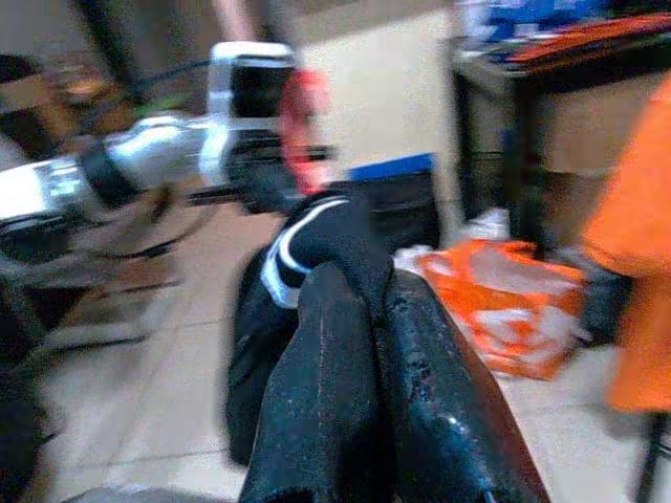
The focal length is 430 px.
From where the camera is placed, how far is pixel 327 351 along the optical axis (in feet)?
0.207

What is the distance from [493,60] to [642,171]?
2.022ft

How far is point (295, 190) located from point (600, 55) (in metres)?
0.927

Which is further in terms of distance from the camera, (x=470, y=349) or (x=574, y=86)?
(x=574, y=86)

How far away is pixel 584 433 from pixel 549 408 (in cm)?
7.7

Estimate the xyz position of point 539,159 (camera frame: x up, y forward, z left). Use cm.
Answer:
(21.4, 101.0, -49.3)

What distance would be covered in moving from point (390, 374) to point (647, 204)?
60.0 cm

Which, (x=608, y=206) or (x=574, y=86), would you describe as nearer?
(x=608, y=206)

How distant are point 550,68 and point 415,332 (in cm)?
104.0

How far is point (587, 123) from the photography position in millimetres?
960

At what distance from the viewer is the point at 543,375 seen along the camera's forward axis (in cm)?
96.3

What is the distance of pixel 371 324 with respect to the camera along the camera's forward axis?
0.241 feet

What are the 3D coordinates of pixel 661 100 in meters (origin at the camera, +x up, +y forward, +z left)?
(0.170, 0.480, -0.373)

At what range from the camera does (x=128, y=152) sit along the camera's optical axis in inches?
14.10

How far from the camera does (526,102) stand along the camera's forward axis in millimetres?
946

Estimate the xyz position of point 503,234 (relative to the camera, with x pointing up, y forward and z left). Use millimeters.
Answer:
(41, 1178, -474)

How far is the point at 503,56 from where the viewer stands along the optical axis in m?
0.998

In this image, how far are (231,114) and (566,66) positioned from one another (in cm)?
88.2

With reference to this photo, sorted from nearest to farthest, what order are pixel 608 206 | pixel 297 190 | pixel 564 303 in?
pixel 297 190 → pixel 608 206 → pixel 564 303

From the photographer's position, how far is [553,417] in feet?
2.989

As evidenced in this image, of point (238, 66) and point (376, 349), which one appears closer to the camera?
point (376, 349)

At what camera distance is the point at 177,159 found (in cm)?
36.7

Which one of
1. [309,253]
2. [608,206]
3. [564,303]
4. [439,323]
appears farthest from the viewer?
[564,303]
